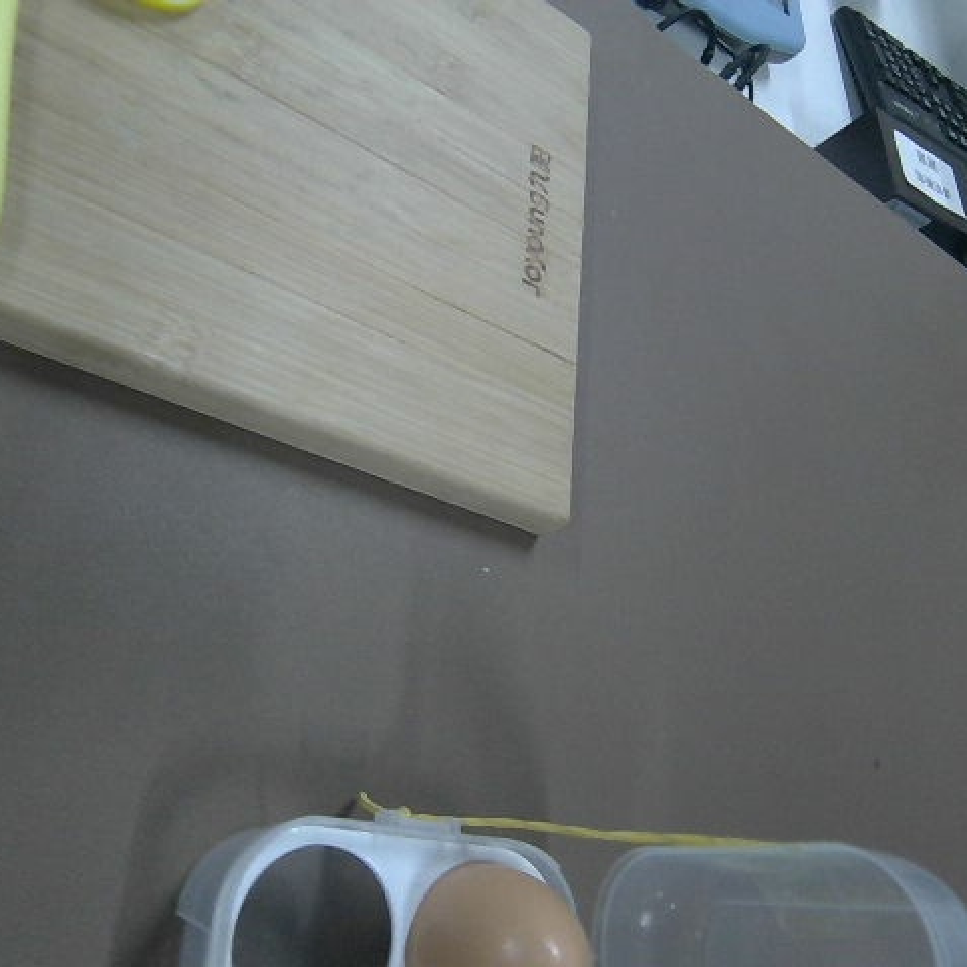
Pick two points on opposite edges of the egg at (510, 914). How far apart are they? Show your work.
Physical size ≈ 3.9 cm
Edges: (416, 914), (575, 914)
Apparent size = 575 - 416 = 159 px
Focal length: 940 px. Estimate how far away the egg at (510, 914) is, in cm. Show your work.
Depth = focal length × physical size / apparent size = 940 × 3.9 / 159 = 23.1 cm
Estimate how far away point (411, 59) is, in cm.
35.1
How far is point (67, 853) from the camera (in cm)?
22.4
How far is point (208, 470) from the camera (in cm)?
27.3
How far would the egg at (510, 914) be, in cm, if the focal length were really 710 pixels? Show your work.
Depth = focal length × physical size / apparent size = 710 × 3.9 / 159 = 17.4 cm
